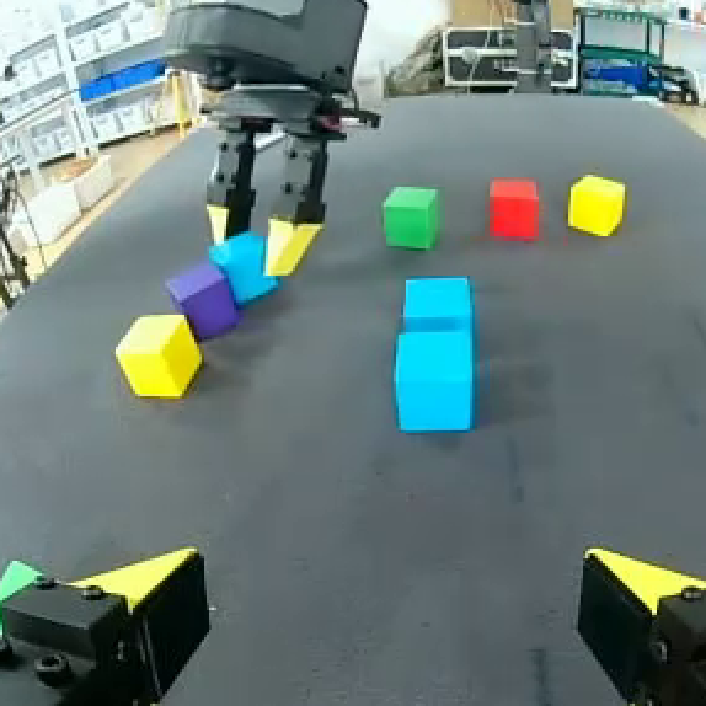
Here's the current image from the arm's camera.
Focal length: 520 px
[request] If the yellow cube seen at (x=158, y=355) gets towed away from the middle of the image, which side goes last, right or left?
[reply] Right
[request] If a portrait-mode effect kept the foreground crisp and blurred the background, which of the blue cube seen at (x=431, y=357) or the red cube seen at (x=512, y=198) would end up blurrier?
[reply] The red cube
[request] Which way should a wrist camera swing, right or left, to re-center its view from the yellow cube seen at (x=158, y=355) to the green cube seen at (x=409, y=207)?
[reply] Right
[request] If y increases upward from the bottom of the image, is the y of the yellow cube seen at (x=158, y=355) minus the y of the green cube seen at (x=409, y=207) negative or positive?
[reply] Negative
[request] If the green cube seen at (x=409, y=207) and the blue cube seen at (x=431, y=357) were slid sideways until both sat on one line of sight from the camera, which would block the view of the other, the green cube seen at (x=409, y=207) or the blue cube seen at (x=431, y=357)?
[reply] The blue cube
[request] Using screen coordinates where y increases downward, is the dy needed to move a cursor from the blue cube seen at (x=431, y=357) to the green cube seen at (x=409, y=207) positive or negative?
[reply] Negative
